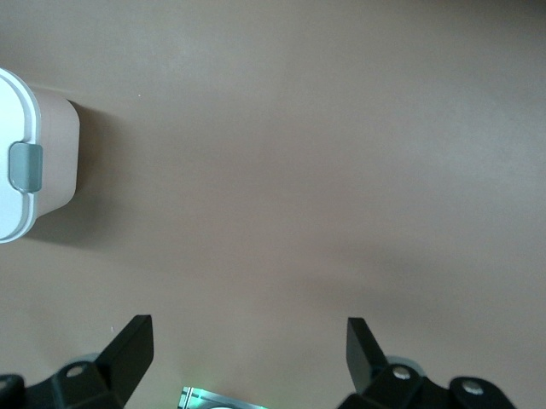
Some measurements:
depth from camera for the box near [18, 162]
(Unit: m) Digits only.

0.43

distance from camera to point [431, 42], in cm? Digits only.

52

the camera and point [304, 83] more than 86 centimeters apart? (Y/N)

N

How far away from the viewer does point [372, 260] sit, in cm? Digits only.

60

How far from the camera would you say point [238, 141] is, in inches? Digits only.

22

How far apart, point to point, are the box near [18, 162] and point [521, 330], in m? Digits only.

0.87

